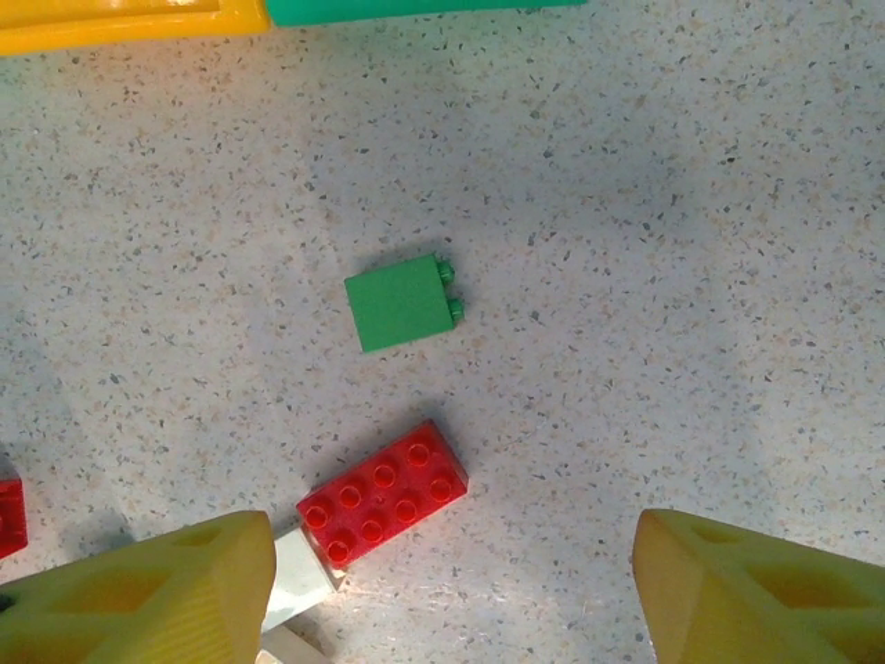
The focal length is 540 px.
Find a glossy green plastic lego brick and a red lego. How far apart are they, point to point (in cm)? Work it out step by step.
Glossy green plastic lego brick: at (401, 305), depth ≈ 21.7 cm
Red lego: at (412, 477), depth ≈ 21.5 cm
Offset across the image ≈ 6.9 cm
Depth offset = 21.7 - 21.5 = 0.2 cm
Distance = √(offset across the image² + depth offset²) = √(6.9² + 0.2²) = 6.9 cm
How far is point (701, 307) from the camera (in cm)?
22.4
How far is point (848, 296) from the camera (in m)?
0.220
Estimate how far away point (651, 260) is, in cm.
22.5
